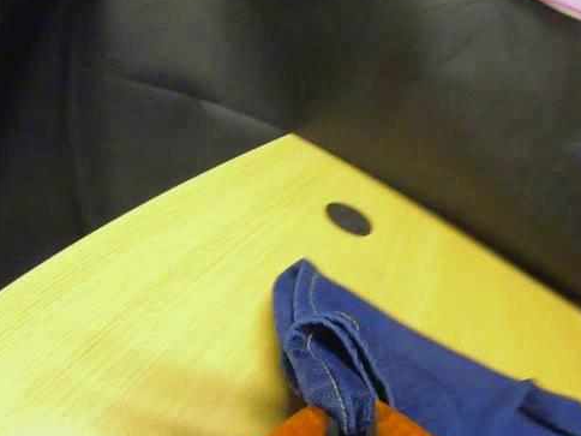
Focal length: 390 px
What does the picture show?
Orange gripper tips meet a folded piece of blue denim on a yellowish wooden tabletop, with dark material behind it.
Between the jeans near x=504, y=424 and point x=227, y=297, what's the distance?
approx. 0.207 metres
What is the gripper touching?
Its orange fingertips are at a folded piece of blue denim with pale stitching.
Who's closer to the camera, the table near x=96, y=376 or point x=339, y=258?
the table near x=96, y=376
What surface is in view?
It is a light yellow wood-grain tabletop with a dark oval spot, set against dark material.
